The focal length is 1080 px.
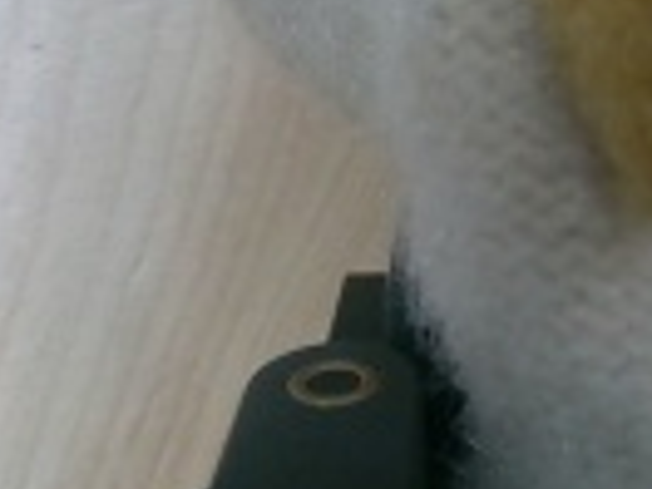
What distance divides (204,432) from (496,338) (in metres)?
0.111

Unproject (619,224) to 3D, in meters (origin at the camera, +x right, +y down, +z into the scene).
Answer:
(0.019, -0.001, 0.068)

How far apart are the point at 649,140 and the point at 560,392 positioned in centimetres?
1.8

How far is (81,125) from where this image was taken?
0.179 m

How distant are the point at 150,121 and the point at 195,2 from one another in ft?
0.066

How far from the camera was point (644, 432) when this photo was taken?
0.069 metres

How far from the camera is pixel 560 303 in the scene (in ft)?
0.229

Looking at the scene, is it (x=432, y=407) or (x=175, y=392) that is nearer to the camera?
(x=432, y=407)

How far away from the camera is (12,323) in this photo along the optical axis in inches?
7.05

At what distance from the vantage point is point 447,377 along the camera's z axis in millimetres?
77

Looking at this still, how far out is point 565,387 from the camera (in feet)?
0.232

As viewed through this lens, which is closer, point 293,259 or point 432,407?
point 432,407

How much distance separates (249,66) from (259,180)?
0.060ft

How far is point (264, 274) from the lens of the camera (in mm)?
176

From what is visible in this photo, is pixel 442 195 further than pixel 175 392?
No

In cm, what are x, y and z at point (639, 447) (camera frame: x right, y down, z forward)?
(2.1, 1.4, 6.9)

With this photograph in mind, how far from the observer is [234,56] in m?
0.177
